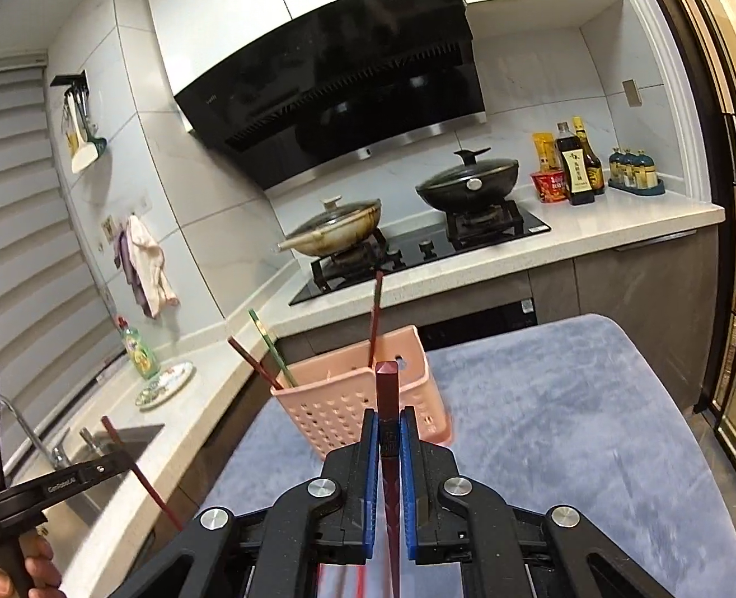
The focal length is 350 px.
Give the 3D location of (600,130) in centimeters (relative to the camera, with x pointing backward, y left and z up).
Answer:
(-102.3, -88.7, 69.7)

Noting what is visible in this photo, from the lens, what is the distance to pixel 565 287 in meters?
0.743

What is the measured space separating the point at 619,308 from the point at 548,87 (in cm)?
88.1

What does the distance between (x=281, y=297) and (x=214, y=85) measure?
745mm

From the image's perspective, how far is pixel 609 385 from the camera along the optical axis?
35.5 cm

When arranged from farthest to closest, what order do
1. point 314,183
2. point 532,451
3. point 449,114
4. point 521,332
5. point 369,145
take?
point 314,183 > point 369,145 > point 449,114 > point 521,332 > point 532,451

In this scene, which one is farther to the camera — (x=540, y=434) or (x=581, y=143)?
(x=581, y=143)

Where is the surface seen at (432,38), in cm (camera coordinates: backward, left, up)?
(-76.0, -16.3, 73.7)

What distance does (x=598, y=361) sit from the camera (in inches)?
15.81

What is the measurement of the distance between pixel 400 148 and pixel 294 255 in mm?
627

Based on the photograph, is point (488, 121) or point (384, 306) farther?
point (488, 121)

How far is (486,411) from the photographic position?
420 mm

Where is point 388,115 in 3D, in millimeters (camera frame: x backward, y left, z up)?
(-1071, -59, 633)

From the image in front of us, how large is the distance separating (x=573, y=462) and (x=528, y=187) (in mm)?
1146

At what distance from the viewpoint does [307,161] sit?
1.213m

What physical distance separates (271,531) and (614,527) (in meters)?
0.317

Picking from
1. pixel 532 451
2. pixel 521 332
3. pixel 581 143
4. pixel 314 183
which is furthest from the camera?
pixel 314 183

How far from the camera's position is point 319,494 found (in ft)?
0.230

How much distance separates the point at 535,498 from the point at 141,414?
885mm

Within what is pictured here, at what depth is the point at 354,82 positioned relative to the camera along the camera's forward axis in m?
0.936

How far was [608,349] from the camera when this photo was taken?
0.414 meters

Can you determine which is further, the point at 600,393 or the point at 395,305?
the point at 395,305

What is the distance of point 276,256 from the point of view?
1.335 m
